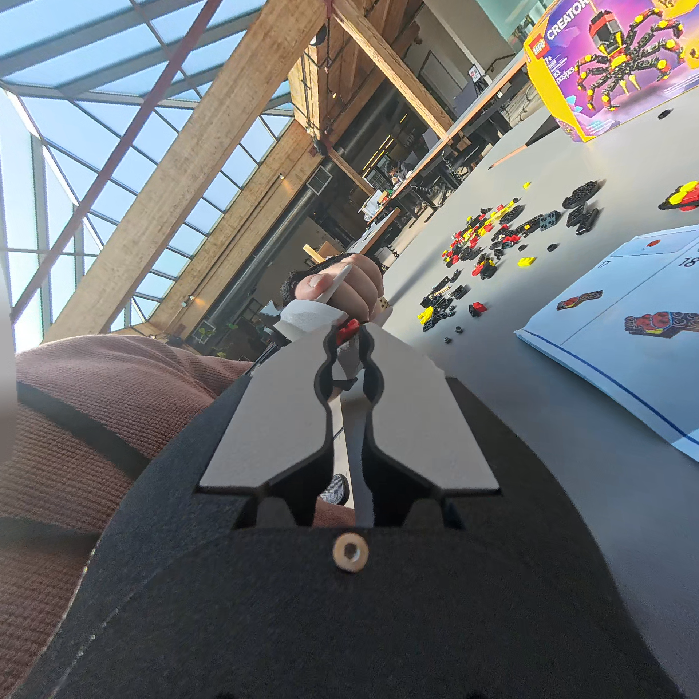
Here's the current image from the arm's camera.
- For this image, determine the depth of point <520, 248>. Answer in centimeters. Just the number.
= 32.9
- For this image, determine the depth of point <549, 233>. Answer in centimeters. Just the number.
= 30.6
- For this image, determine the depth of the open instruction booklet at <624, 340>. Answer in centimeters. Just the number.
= 14.7
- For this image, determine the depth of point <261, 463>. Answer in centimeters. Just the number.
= 6.7
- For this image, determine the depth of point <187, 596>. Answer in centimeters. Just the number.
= 4.4
